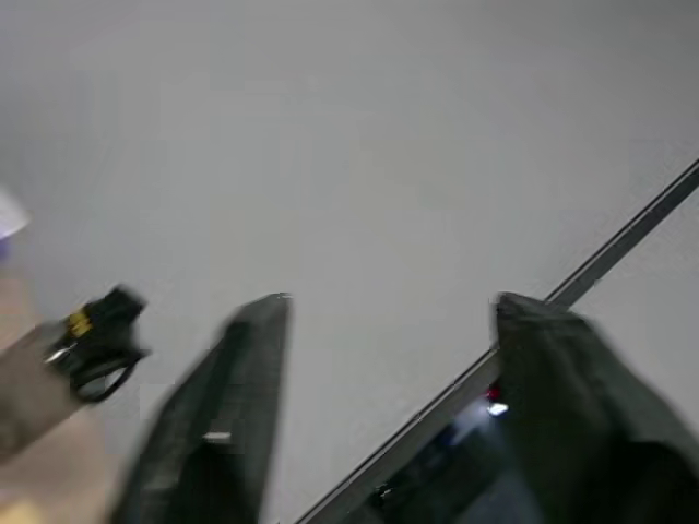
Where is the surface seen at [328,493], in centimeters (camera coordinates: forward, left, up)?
(52.7, 1.9, -28.8)

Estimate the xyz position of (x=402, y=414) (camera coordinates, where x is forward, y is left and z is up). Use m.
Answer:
(0.543, -0.075, -0.194)

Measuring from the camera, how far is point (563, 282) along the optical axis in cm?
57.6

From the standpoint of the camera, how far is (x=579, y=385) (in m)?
0.066

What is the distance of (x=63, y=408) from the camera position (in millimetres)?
341

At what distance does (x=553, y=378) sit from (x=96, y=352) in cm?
35.6

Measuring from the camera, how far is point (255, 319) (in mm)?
81

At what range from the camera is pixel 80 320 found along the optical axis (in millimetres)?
336

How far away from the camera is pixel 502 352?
0.095 metres

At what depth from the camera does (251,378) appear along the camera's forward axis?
2.80 inches

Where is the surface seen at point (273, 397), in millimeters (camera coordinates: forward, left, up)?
(86, 14, -27)

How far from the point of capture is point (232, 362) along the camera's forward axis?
2.78 inches

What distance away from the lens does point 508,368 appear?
0.295ft
